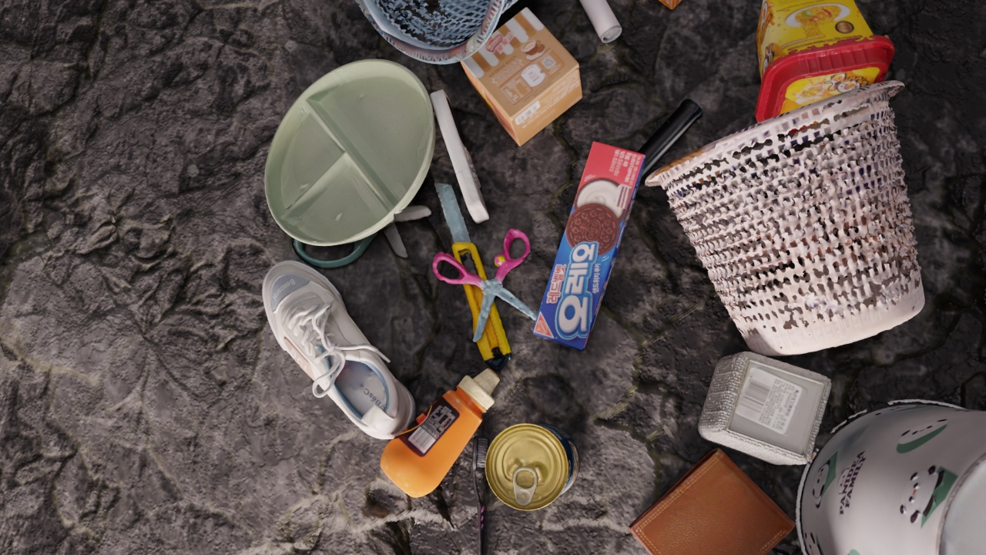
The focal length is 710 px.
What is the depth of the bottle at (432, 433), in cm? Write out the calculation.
Opposite edges: (393, 483), (499, 377)
Physical size parallel to the image plane ≈ 15.4 cm
Size in pixels = √((499 − 393)² + (483 − 377)²) = 150 px
Distance = focal length × physical size ÷ size in pixels = 710 × 15.4 ÷ 150 = 72.9 cm
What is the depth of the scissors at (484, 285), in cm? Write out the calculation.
Opposite edges: (434, 275), (530, 243)
Physical size parallel to the image plane ≈ 10.8 cm
Size in pixels = √((530 − 434)² + (275 − 243)²) = 101 px
Distance = focal length × physical size ÷ size in pixels = 710 × 10.8 ÷ 101 = 75.9 cm
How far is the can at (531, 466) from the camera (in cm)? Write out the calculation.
Opposite edges: (484, 466), (578, 466)
Physical size parallel to the image plane ≈ 8.9 cm
Size in pixels = 578 − 484 = 94 px
Distance = focal length × physical size ÷ size in pixels = 710 × 8.9 ÷ 94 = 67.2 cm
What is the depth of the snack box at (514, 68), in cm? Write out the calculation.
Opposite edges: (492, 33), (558, 117)
Physical size parallel to the image plane ≈ 11.7 cm
Size in pixels = √((558 − 492)² + (117 − 33)²) = 107 px
Distance = focal length × physical size ÷ size in pixels = 710 × 11.7 ÷ 107 = 77.6 cm
